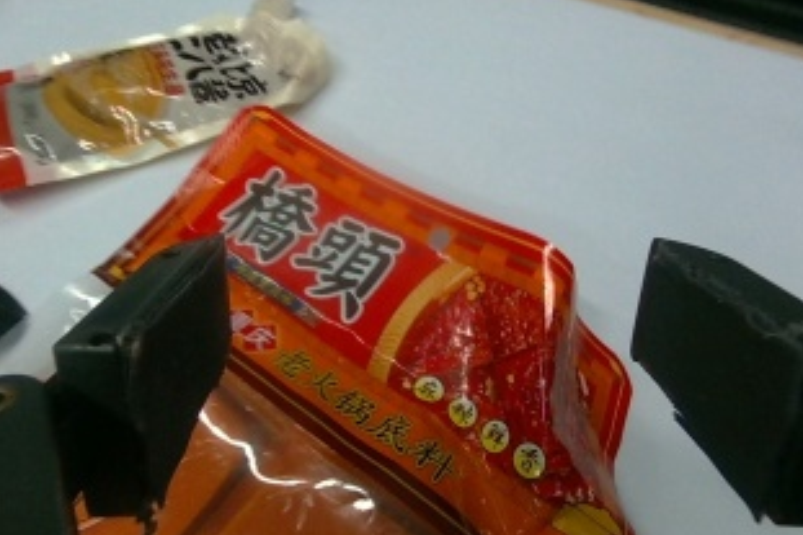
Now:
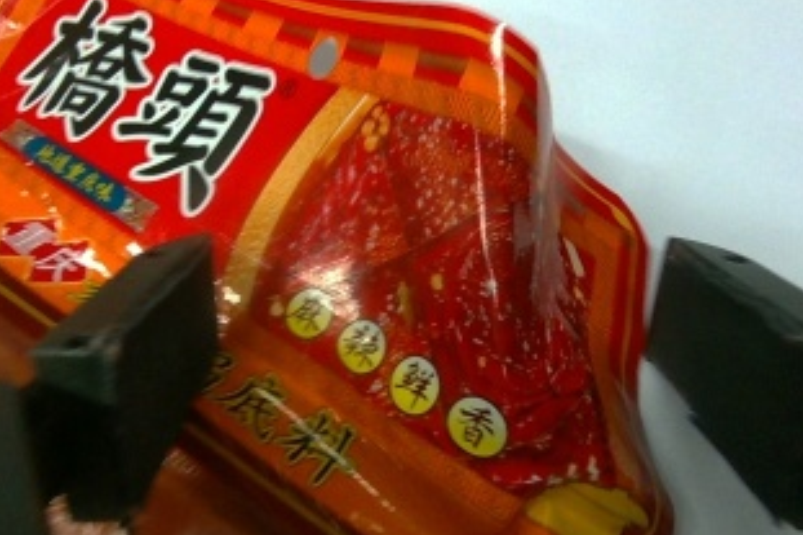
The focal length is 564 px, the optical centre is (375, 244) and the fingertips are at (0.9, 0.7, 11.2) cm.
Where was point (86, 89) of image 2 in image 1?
[269, 230]
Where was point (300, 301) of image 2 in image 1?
[423, 382]
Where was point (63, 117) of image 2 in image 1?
[253, 247]
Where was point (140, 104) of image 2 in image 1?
[310, 246]
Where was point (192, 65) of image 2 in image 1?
[345, 226]
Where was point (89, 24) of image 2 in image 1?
[270, 186]
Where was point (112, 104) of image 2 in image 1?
[289, 243]
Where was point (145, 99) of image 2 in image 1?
[313, 243]
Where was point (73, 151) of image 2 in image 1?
[262, 270]
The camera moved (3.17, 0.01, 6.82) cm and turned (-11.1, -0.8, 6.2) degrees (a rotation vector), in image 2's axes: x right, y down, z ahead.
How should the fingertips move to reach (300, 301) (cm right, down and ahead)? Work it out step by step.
Match in image 1: (423, 382)
Lens distortion: small
Corrected for the turn = (423, 382) rotated by (11.1, 0.8, -6.2) degrees = (438, 264)
Shift in x = 438 - 300 = 138 px
Pixels from centre = 438 - 375 = 63 px
Depth = (focal length * move right - pixels from centre * move ahead) / shift = (564 * 3.17 - 63 * 6.82) / 138 = (1787.88 - 429.66) / 138 = 1358.22 / 138 = 9.8 cm
Right of the camera = (x - centre x) * depth / focal length = (300 - 375) * 9.8 / 564 = -1.3 cm
Down from the camera = (y - centre y) * depth / focal length = (301 - 244) * 9.8 / 564 = 1.0 cm
From the fingertips = (right, down, depth) - fingertips = (-1.3, 1.0, 9.8) - (0.9, 0.7, 11.2) = (-2.2, 0.3, -1.4) cm
Between the fingers? maybe
